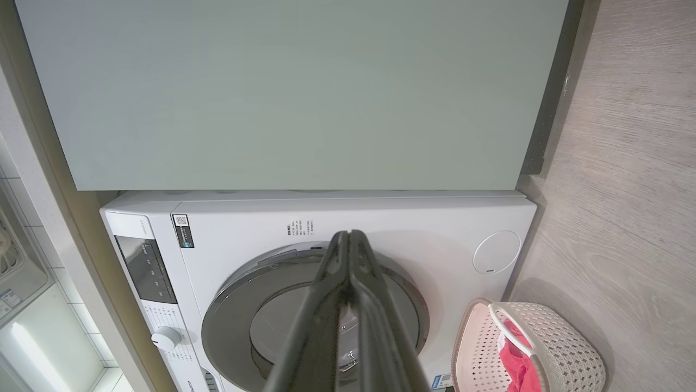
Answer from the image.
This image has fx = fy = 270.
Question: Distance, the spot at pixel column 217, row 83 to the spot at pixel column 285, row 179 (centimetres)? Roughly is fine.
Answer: 18 cm.

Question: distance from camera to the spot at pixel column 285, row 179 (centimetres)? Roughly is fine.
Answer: 48 cm.

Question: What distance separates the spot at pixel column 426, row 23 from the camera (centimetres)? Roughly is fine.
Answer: 40 cm.

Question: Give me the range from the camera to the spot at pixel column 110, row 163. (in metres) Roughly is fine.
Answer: 0.43 m.

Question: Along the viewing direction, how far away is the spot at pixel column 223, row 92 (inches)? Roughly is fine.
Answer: 16 in.

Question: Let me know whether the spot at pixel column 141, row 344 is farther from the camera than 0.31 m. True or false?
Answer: True.

